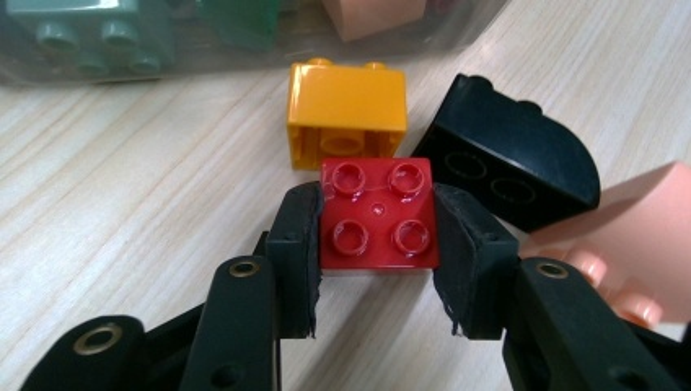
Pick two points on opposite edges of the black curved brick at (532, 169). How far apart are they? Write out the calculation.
True size ≈ 4.7 cm
Endpoints: (437, 114), (595, 206)
Size in pixels = √((595 − 437)² + (206 − 114)²) = 183 px
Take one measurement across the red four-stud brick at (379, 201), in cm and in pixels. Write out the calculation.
True size ≈ 2.7 cm
Endpoints: (379, 158), (379, 269)
Size in pixels = 269 − 158 = 111 px
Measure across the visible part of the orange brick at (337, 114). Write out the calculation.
True size ≈ 3.2 cm
Endpoints: (287, 114), (406, 114)
Size in pixels = 406 − 287 = 119 px
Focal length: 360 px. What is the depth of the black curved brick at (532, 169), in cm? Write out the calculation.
Distance = focal length × true size / size in pixels = 360 × 4.7 / 183 = 9.2 cm
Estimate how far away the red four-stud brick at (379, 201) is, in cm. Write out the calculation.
Distance = focal length × true size / size in pixels = 360 × 2.7 / 111 = 8.8 cm
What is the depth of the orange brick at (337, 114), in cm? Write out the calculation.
Distance = focal length × true size / size in pixels = 360 × 3.2 / 119 = 9.7 cm
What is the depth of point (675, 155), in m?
0.135
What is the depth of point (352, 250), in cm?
8.0
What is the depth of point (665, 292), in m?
0.084
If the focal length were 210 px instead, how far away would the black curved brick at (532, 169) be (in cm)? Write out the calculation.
Distance = focal length × true size / size in pixels = 210 × 4.7 / 183 = 5.4 cm
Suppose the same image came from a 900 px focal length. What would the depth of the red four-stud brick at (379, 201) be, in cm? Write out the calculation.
Distance = focal length × true size / size in pixels = 900 × 2.7 / 111 = 21.9 cm
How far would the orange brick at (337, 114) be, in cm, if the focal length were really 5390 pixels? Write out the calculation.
Distance = focal length × true size / size in pixels = 5390 × 3.2 / 119 = 144.9 cm
